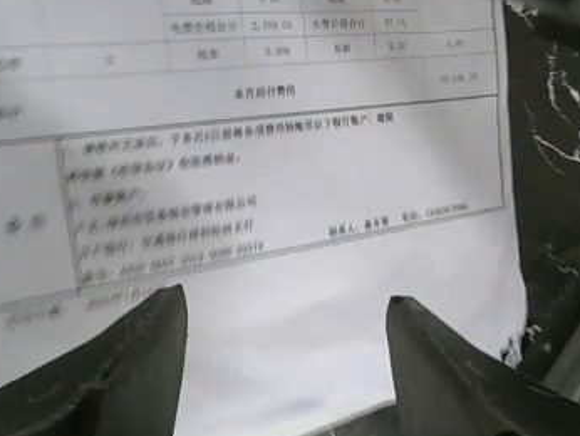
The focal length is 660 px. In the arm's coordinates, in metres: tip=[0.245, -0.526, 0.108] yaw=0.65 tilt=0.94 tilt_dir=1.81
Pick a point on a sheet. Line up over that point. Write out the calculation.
Sheet: pixel (156, 36)
Spot straight below the gripper: (179, 275)
Error right in the picture ≈ -0.009 m
Error up in the picture ≈ 0.077 m
Picture right, in the arm's axes = (cos(yaw), sin(yaw)) = (cos(0.65), sin(0.65)) = (0.796, 0.605)
Picture up, in the arm's axes = (-sin(yaw), cos(yaw)) = (-0.605, 0.796)
Move = error right · picture right + error up · picture up = -0.009 · (0.796, 0.605) + 0.077 · (-0.605, 0.796) = (-0.054, 0.056) m
New position = tip + move = (0.245, -0.526) + (-0.054, 0.056) = (0.191, -0.470) m
Distance to move = √((-0.054)² + 0.056²) = 0.078 m
Lined up to begin with (within 0.02 m)? 0.078 ≥ 0.02, so no
